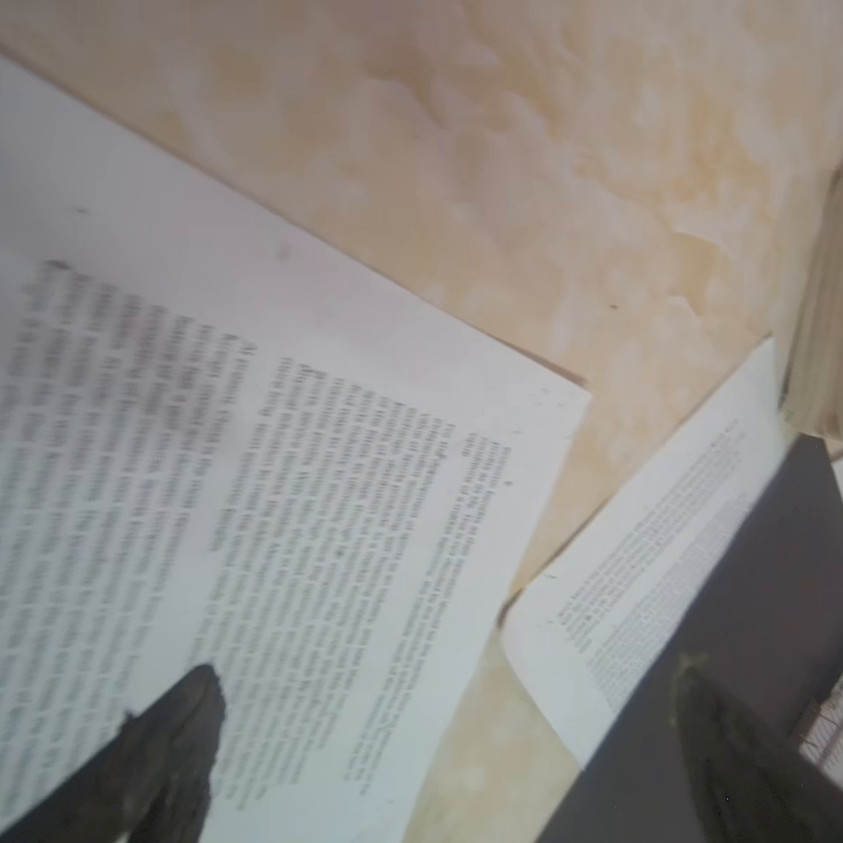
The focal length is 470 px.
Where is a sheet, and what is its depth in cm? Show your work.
Location: (590, 624)
Endpoints: (537, 704), (773, 343)
Apparent span = √((773 − 537)² + (704 − 343)²) = 431 px
Real span ≈ 21.8 cm
Distance = focal length × real span / apparent span = 470 × 21.8 / 431 = 23.8 cm
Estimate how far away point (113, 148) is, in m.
0.107
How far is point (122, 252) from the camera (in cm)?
11.3
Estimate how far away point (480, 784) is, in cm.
23.1
